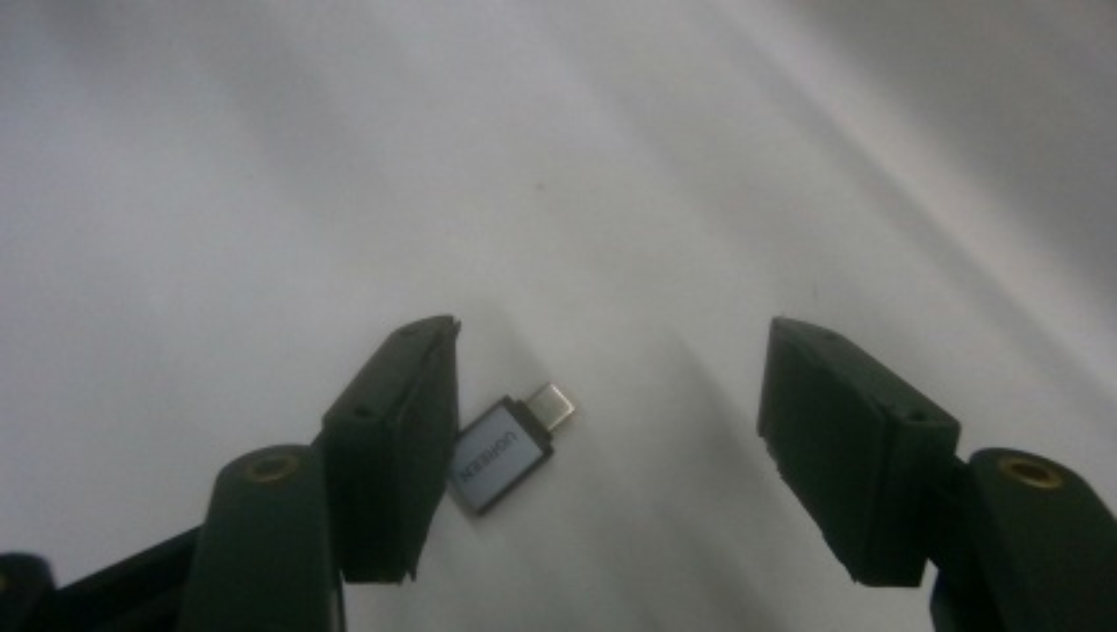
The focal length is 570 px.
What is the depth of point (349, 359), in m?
0.117
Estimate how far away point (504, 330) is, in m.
0.121
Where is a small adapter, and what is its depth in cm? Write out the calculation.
Location: (501, 451)
Opposite edges: (454, 488), (562, 396)
Apparent size = sqrt((562 - 454)^2 + (488 - 396)^2) = 142 px
Physical size ≈ 2.8 cm
Distance from the camera = focal length * physical size / apparent size = 570 * 2.8 / 142 = 11.2 cm
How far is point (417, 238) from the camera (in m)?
0.127
